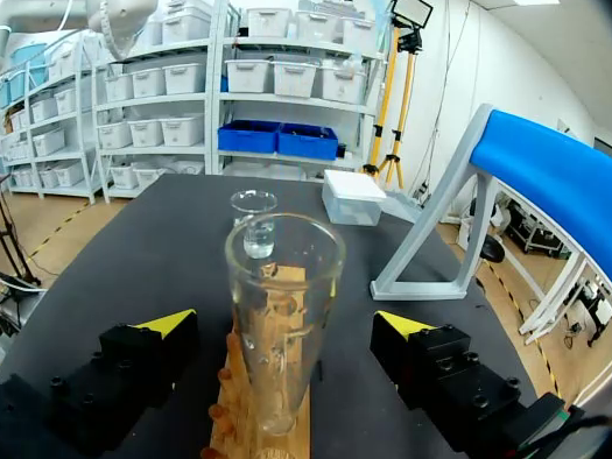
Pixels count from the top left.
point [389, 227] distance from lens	0.5 m
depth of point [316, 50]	1.5 m
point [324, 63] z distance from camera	1.3 m
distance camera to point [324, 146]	1.6 m
